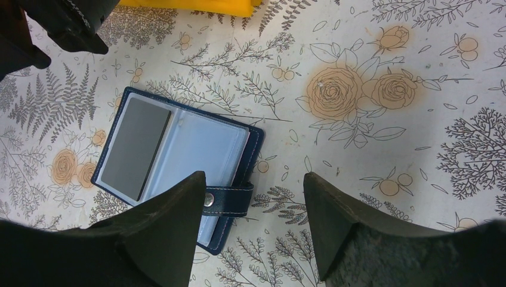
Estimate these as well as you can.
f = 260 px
1. Robot self-check: advance 2 centimeters in gripper direction; still short of the card holder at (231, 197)? True or false?
False.
2. Which side of the fingers is the card holder on, and how far over? Report lengths in cm.
Left by 1.7 centimeters.
